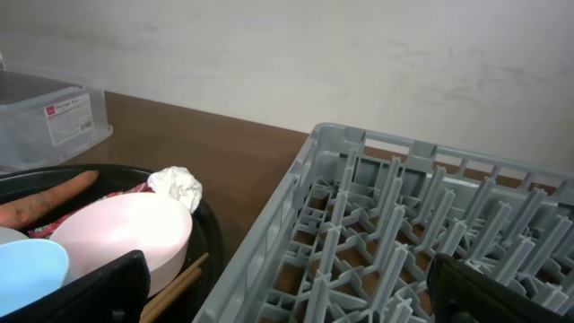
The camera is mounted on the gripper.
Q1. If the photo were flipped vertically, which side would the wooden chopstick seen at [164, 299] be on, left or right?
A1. Left.

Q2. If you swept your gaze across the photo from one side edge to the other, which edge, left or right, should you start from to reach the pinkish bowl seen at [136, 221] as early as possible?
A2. Left.

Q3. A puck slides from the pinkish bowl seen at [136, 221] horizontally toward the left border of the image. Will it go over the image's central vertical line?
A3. No.

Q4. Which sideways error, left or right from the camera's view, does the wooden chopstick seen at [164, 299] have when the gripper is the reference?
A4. Left.

